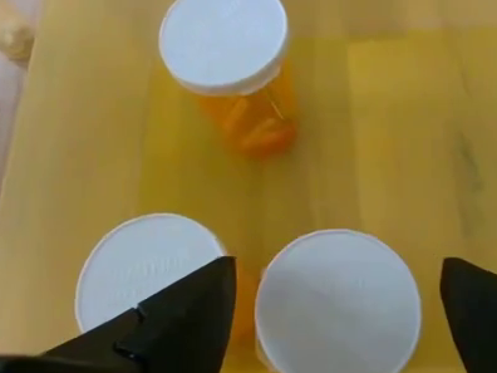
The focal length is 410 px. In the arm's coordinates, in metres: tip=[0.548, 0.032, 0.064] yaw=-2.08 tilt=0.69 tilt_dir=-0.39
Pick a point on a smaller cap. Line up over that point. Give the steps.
Smaller cap: pixel (158, 246)
Going straight down, the gripper lands at: (347, 277)
Gap right in the picture ≈ -0.051 m
Gap up in the picture ≈ 0.008 m
Picture right, in the arm's axes = (cos(yaw), sin(yaw)) = (cos(-2.08), sin(-2.08)) = (-0.487, -0.873)
Picture up, in the arm's axes = (-sin(yaw), cos(yaw)) = (0.873, -0.487)
Move = gap right · picture right + gap up · picture up = -0.051 · (-0.487, -0.873) + 0.008 · (0.873, -0.487) = (0.032, 0.041) m
Goal = tip + move = (0.548, 0.032) + (0.032, 0.041) = (0.580, 0.073) m
Length of the move = √(0.032² + 0.041²) = 0.052 m
Lined up before the move (within 0.02 m)? 0.052 ≥ 0.02, so no
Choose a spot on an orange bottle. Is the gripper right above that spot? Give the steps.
Orange bottle: pixel (225, 23)
Going straight down, the gripper lands at: (347, 277)
Gap right in the picture ≈ -0.037 m
Gap up in the picture ≈ 0.080 m
Picture right, in the arm's axes = (cos(yaw), sin(yaw)) = (cos(-2.08), sin(-2.08)) = (-0.487, -0.873)
Picture up, in the arm's axes = (-sin(yaw), cos(yaw)) = (0.873, -0.487)
Move = gap right · picture right + gap up · picture up = -0.037 · (-0.487, -0.873) + 0.080 · (0.873, -0.487) = (0.088, -0.007) m
Goal = tip + move = (0.548, 0.032) + (0.088, -0.007) = (0.636, 0.025) m
Length of the move = √(0.088² + (-0.007)²) = 0.088 m
Lined up (within 0.02 m)? 0.088 ≥ 0.02, so no
